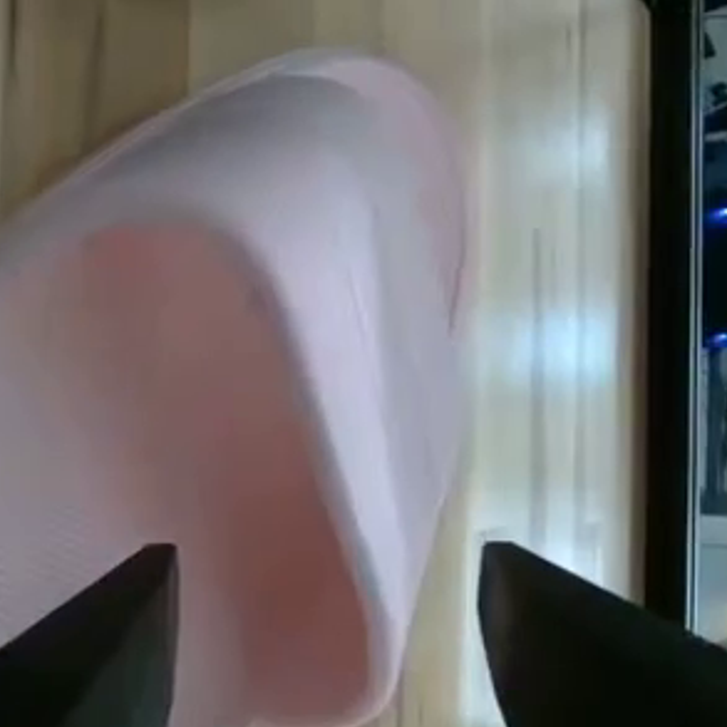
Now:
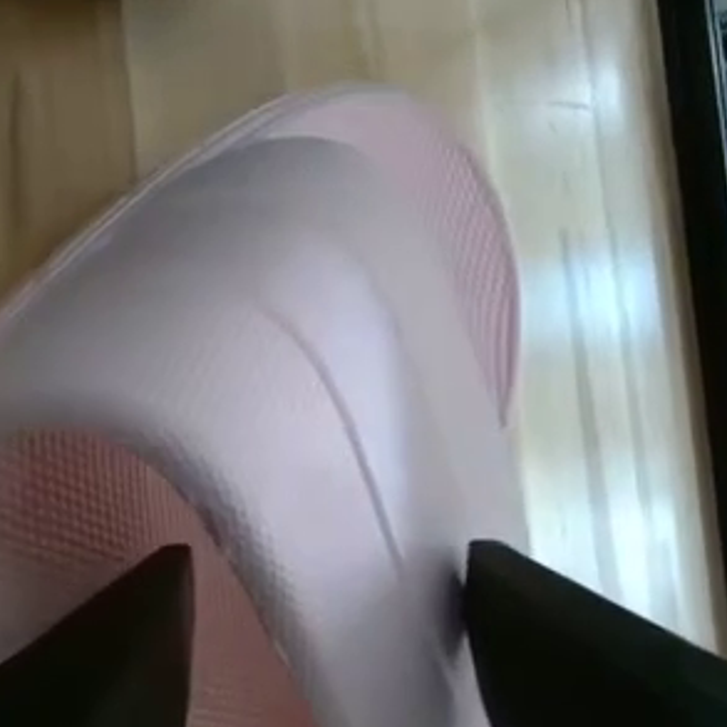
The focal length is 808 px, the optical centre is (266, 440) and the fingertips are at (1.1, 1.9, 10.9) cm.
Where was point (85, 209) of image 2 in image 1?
[145, 111]
